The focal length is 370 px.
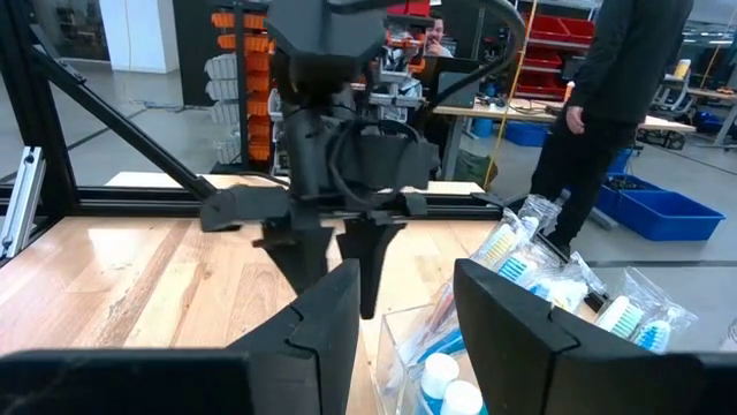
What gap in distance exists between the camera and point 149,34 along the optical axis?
397.4 centimetres

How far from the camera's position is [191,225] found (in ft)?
1.848

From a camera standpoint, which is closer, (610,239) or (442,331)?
(442,331)

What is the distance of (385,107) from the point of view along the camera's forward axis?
2.115 metres

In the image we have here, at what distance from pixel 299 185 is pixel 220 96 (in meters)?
2.501

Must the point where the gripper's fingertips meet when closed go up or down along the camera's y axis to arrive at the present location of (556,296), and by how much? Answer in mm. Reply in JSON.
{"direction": "down", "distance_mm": 36}

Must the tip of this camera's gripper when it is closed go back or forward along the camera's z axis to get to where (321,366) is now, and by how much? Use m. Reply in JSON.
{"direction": "back", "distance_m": 0.049}

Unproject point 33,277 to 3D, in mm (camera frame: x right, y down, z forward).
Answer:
(-388, 79, 425)

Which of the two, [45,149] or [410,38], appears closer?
[45,149]

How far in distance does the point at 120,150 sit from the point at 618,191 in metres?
3.776

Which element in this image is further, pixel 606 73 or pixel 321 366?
pixel 606 73

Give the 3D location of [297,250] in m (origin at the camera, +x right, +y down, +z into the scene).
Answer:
(-0.047, 0.027, 0.242)

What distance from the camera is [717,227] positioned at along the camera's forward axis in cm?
279.7

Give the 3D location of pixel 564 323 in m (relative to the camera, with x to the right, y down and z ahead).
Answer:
(0.035, 0.021, 0.067)

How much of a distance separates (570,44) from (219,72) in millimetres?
3857

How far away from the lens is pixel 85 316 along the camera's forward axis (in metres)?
0.381

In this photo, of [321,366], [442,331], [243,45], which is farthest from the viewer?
[243,45]

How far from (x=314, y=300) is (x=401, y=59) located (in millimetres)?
2152

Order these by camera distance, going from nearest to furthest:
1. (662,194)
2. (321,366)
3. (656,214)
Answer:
(321,366) → (656,214) → (662,194)

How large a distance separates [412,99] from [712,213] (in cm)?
225.5

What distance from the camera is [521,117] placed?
2.179 meters

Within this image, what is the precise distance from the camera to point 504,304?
2.94 inches

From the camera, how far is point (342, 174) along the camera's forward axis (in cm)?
22.8

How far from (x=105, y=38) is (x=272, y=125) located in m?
3.062

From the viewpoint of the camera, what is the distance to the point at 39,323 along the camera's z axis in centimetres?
36.6

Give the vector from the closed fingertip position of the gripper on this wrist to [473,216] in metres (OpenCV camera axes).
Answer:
(0.176, -0.006, 0.559)

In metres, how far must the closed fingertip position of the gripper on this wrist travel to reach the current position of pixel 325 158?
0.133
